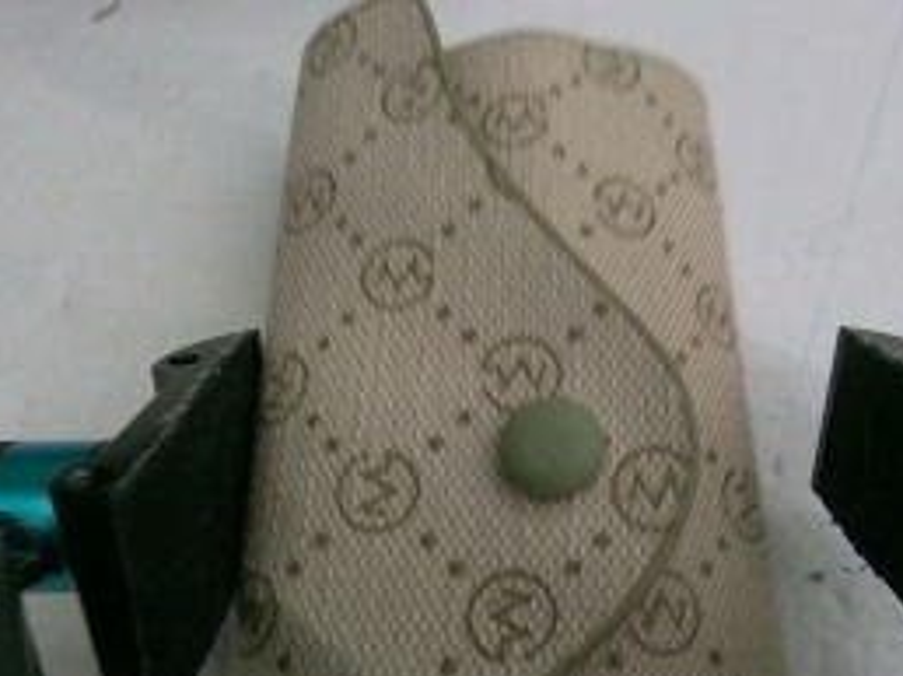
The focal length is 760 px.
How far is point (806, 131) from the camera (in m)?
0.133
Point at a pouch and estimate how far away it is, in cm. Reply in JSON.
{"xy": [516, 527], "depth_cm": 8.2}
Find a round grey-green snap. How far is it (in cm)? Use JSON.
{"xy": [551, 450], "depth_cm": 8.2}
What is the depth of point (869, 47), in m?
0.142
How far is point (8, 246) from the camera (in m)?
0.114
